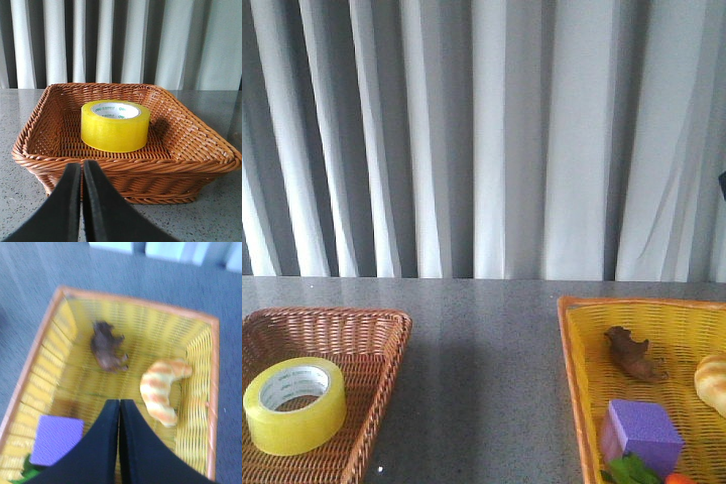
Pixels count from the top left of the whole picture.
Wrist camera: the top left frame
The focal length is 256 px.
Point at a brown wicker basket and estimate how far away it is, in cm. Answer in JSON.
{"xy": [128, 170], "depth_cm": 25.0}
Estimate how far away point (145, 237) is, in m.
0.062
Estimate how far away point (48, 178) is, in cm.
27.3
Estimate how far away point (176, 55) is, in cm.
74.6
